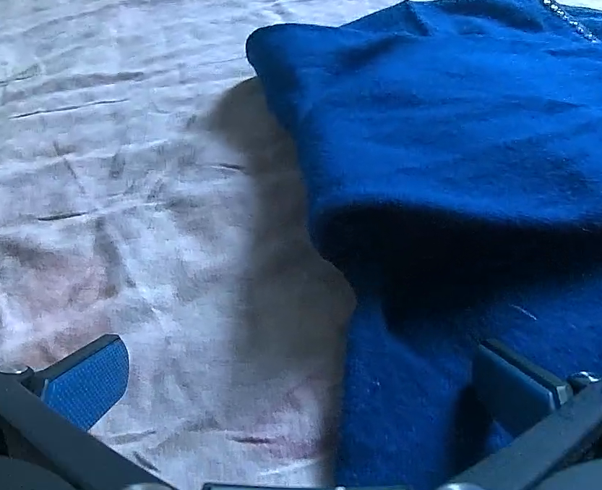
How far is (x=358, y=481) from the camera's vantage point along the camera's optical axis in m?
0.13

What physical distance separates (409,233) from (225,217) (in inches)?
2.85

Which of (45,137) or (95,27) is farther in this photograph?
(95,27)

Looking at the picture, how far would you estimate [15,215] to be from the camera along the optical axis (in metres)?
0.21

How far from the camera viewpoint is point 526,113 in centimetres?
18.7

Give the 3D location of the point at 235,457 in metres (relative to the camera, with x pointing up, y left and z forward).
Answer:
(-0.058, 0.018, 0.139)

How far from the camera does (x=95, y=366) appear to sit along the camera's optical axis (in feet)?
0.39

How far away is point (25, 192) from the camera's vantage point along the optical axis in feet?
0.71

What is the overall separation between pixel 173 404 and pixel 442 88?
0.482ft

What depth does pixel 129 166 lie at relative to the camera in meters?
0.22

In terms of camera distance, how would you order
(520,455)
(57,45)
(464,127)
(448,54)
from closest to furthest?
(520,455) < (464,127) < (448,54) < (57,45)

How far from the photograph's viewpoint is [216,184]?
207mm

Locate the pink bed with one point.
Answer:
[26, 135]

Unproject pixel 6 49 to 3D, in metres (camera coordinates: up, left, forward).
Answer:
(0.131, 0.203, 0.314)

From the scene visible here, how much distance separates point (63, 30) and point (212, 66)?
0.14 m

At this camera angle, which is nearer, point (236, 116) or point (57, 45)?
point (236, 116)

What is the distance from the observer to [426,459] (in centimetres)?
13.0

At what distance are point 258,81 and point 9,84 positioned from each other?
0.523 feet
